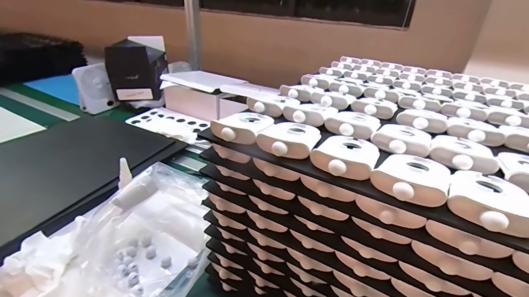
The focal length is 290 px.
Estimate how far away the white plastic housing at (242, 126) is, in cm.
35.2
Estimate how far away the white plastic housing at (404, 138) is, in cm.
33.6
